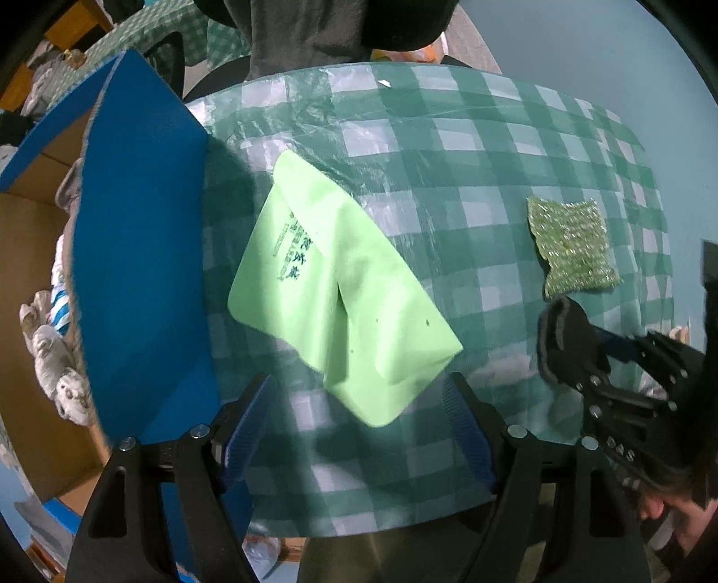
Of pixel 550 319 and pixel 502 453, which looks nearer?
pixel 502 453

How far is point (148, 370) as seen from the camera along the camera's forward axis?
9.3cm

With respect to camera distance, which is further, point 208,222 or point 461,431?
point 208,222

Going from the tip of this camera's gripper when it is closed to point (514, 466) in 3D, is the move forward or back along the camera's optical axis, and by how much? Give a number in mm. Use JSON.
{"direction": "back", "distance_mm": 76}

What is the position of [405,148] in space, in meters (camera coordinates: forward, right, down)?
(0.168, 0.033, -0.107)

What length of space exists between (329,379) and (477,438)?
0.11 meters

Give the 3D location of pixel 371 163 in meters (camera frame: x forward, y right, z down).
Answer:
(0.167, 0.009, -0.093)

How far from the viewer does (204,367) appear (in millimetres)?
154

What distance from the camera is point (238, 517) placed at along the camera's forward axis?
142mm

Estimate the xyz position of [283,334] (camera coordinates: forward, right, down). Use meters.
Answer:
(0.169, -0.047, 0.020)

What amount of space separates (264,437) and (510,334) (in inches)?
7.52

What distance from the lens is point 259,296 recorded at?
0.544ft

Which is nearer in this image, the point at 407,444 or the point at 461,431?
the point at 461,431

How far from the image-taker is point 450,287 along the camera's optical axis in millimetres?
173

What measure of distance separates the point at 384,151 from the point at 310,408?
18.0cm

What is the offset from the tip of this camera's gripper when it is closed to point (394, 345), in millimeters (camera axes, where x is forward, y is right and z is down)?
(40, 23, -8)

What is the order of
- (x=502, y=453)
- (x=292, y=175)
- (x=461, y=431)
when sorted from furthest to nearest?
(x=292, y=175)
(x=461, y=431)
(x=502, y=453)

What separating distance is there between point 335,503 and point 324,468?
0.04 m

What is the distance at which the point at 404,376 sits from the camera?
173mm

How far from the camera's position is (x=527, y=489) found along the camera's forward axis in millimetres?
46

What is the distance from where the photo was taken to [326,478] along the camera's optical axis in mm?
175

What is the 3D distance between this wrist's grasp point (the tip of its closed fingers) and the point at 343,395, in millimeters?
49

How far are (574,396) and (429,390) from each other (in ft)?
0.50

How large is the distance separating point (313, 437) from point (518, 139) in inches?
11.07

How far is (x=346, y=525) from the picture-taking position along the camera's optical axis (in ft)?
0.58

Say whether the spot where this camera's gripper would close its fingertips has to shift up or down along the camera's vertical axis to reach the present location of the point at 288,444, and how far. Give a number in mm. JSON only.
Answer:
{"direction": "down", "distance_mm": 65}

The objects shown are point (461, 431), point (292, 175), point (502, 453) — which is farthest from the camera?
point (292, 175)
